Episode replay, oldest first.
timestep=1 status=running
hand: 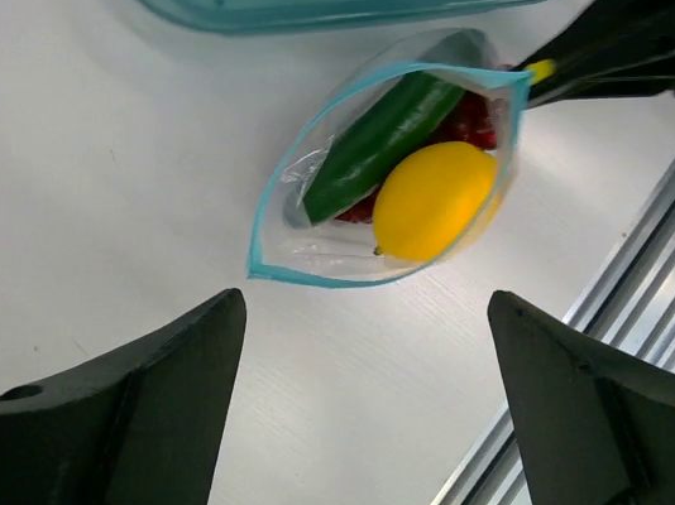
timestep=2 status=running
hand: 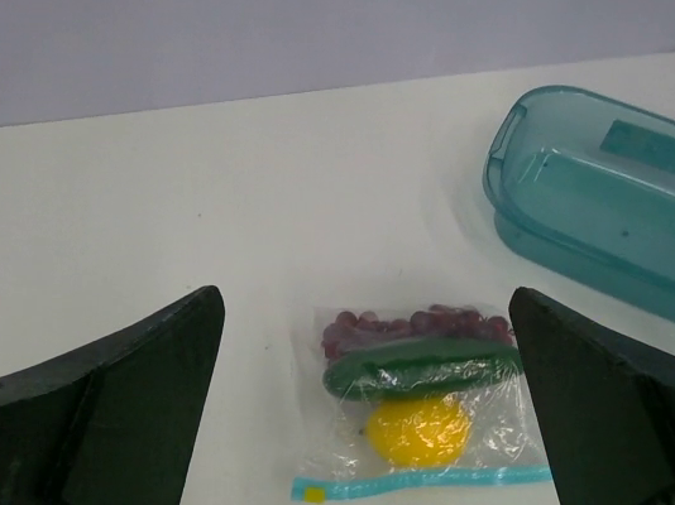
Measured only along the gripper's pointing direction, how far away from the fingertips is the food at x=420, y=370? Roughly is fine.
9 centimetres
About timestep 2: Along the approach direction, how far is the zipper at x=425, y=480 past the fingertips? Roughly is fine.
3 centimetres
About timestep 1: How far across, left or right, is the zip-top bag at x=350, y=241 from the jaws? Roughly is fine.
left by 2 centimetres
